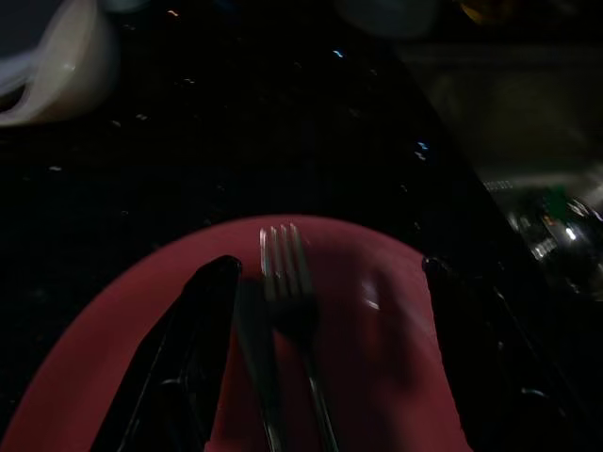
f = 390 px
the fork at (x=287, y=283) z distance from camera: 7.4 inches.
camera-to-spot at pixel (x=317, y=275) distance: 7.9 inches.
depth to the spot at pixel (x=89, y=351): 6.2 inches.
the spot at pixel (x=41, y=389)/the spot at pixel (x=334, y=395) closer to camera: The spot at pixel (x=41, y=389).
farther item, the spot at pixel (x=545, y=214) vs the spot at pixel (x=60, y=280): The spot at pixel (x=545, y=214).
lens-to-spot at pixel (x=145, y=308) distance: 6.8 inches.
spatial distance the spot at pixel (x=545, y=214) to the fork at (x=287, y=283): 19.3 inches.
